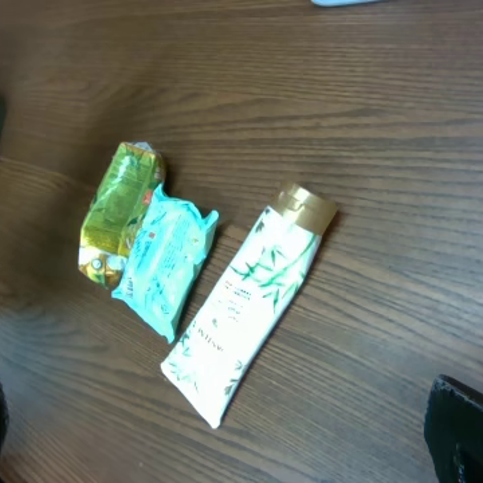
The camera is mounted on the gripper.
Q1. From the camera's view, to reach the gold cap at (x=307, y=209), which way must the white tube at (x=207, y=362) travel horizontally?
(A) left
(B) right
A1. (B) right

Q2. Determine whether a 10 cm forward translation of the gripper moves the fingertips beyond the point level with the white tube at (x=207, y=362).
(A) No
(B) Yes
A2. (A) No

Q3. Would you say the claw sits to the left of the teal packet at (x=171, y=248)?
(A) No
(B) Yes
A3. (A) No

Q4. To get the white tube at (x=207, y=362) to the gold cap at (x=307, y=209), which way does it have to go in the frame: down or up?
(A) up
(B) down
A4. (A) up

